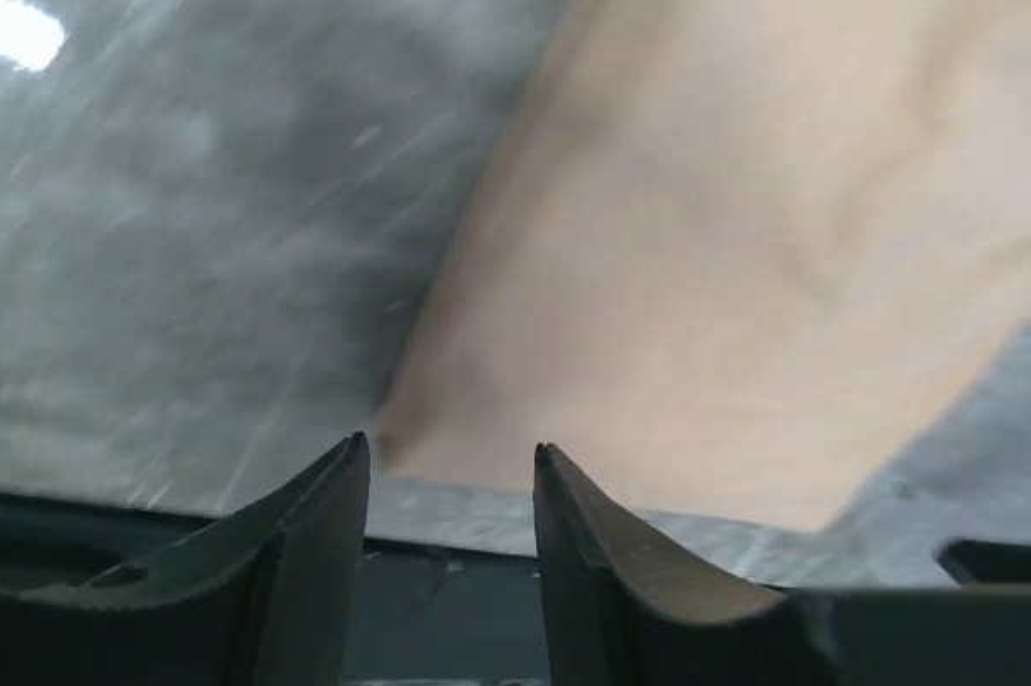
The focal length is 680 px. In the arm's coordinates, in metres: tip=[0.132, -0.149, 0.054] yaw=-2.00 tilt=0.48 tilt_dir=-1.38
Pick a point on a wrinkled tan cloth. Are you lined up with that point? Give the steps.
Wrinkled tan cloth: pixel (742, 254)
Spot straight below the gripper: (391, 349)
Error right in the picture: about 0.107 m
Error up in the picture: about 0.015 m
Picture right, in the arm's axes = (cos(yaw), sin(yaw)) = (cos(-2.00), sin(-2.00)) = (-0.416, -0.909)
Picture up, in the arm's axes = (-sin(yaw), cos(yaw)) = (0.909, -0.416)
Move = error right * picture right + error up * picture up = 0.107 * (-0.416, -0.909) + 0.015 * (0.909, -0.416) = (-0.031, -0.104) m
Goal = tip + move = (0.132, -0.149) + (-0.031, -0.104) = (0.101, -0.253) m
Distance to move = sqrt((-0.031)^2 + (-0.104)^2) = 0.109 m
Lined up (within 0.02 m)? 0.109 >= 0.02, so no
